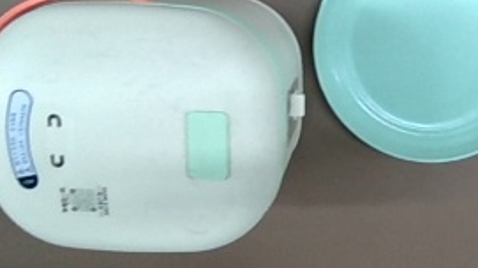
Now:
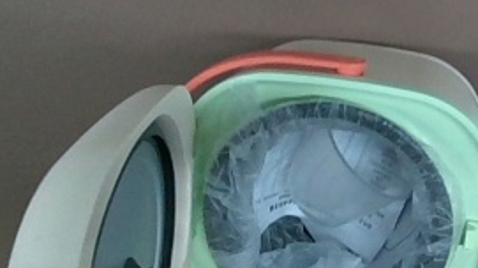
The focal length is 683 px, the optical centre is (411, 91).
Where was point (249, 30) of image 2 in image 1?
out of view
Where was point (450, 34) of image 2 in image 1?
out of view
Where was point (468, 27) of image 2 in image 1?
out of view
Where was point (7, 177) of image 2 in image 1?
out of view
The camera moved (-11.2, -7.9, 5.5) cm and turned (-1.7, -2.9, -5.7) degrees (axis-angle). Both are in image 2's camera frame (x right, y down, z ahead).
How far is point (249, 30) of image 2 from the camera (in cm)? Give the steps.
Same point in image 1: out of view, so can't triangulate
Depth ~ 53.3 cm
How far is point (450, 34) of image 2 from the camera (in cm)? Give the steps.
Same point in image 1: out of view, so can't triangulate
Depth ~ 52.3 cm
